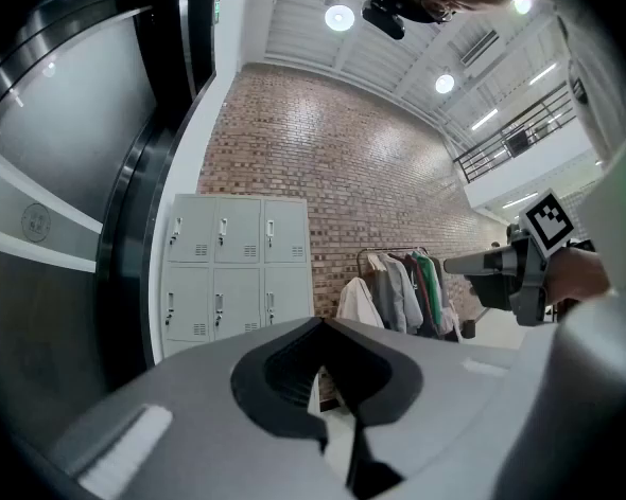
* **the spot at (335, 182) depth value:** 1.622 metres
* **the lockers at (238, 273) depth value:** 0.835 metres
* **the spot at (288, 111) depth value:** 1.703 metres
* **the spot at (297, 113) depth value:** 1.738 metres
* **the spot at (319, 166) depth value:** 1.610 metres
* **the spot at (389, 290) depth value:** 1.114 metres
